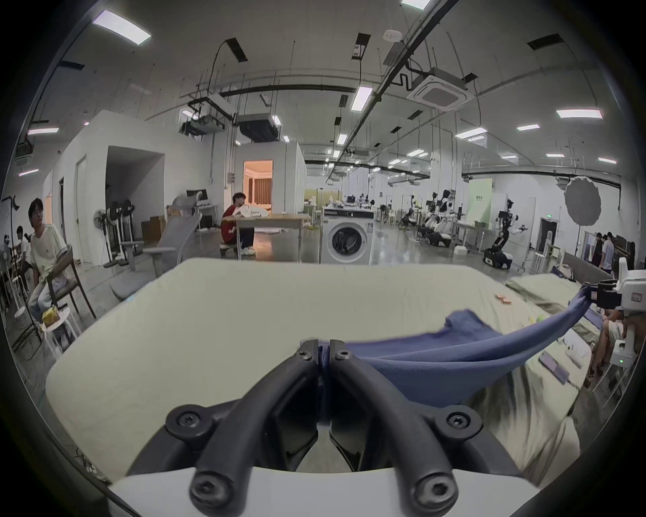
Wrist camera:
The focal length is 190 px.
am i right that point x=340, y=215 is further from camera than point x=242, y=263
(1) Yes
(2) No
-> 1
From the camera's point of view, is point x=240, y=165 or point x=183, y=169 farther away?
(1) point x=183, y=169
(2) point x=240, y=165
-> 2
What's the depth to point x=417, y=332?
(1) 53 centimetres
(2) 12 centimetres
(3) 25 centimetres
-> 1
Range to point x=288, y=205?
(1) 671 centimetres
(2) 398 centimetres
(3) 236 centimetres
(4) 140 centimetres
-> 1
